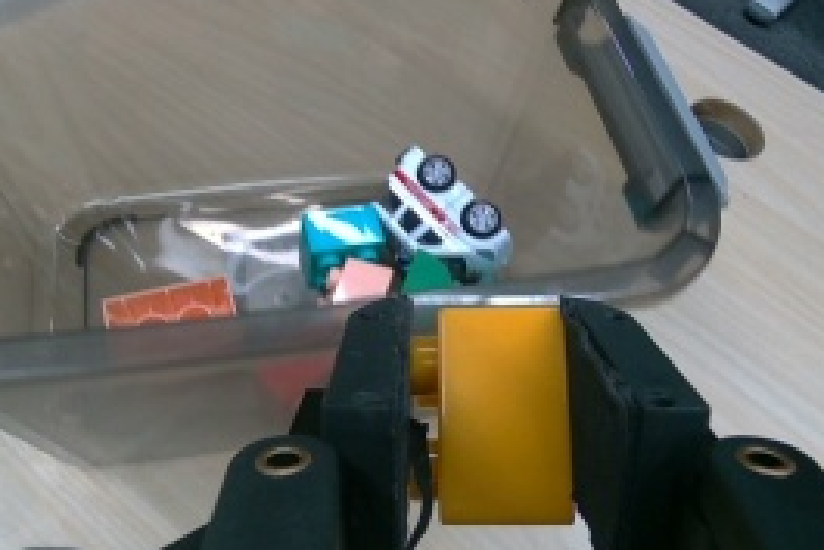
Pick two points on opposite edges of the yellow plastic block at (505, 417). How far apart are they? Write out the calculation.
Actual size ≈ 3.0 cm
Opposite edges: (505, 309), (505, 523)
Apparent size = 523 − 309 = 214 px
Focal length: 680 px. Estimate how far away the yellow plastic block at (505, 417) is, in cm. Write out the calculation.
Distance from the camera = focal length × actual size / apparent size = 680 × 3.0 / 214 = 9.5 cm
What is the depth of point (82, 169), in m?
0.300
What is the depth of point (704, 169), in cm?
19.9
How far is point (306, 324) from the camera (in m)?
0.153
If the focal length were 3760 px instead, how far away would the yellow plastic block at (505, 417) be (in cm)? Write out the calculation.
Distance from the camera = focal length × actual size / apparent size = 3760 × 3.0 / 214 = 52.7 cm
